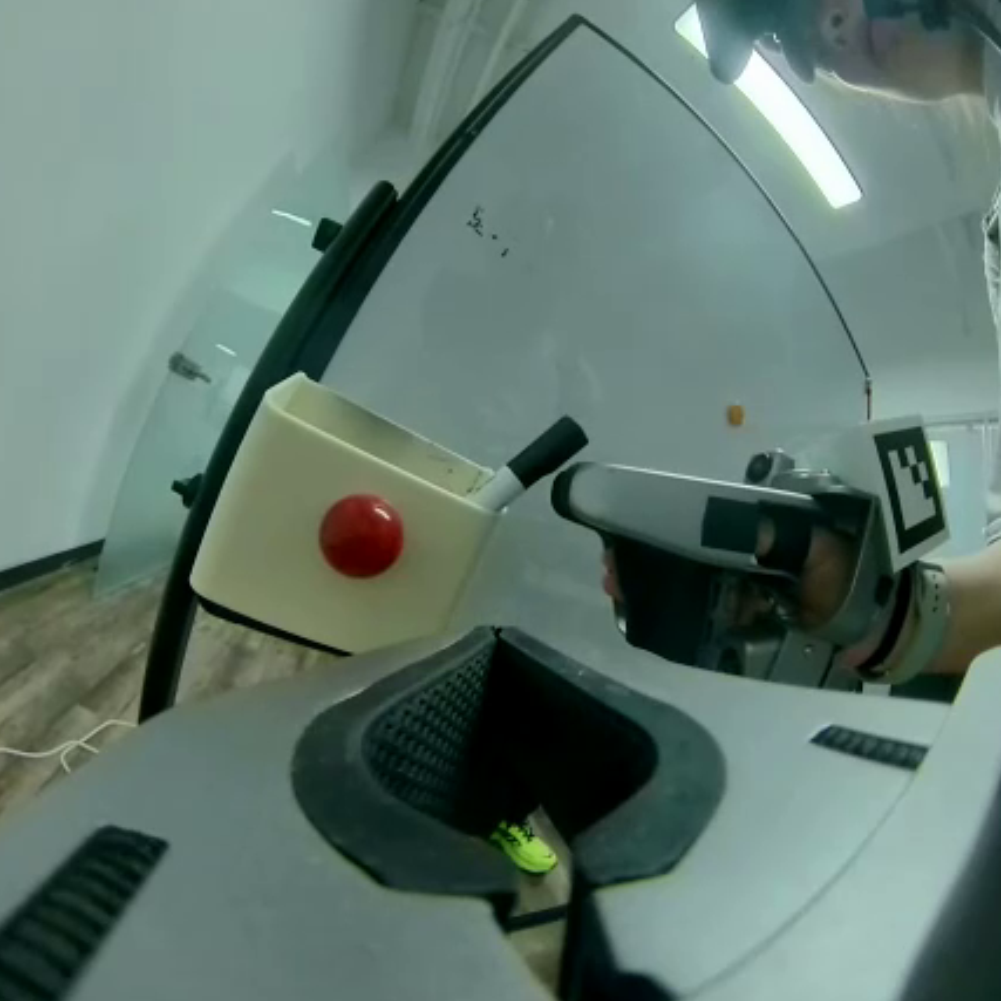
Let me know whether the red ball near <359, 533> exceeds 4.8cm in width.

no

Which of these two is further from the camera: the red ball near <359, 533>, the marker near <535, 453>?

The marker.

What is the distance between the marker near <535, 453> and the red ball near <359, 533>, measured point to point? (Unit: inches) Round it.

Close to 4in.

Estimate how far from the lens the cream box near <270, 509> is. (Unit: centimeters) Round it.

Depth: 12cm.

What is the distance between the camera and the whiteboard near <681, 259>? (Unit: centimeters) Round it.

I'd say 38cm.

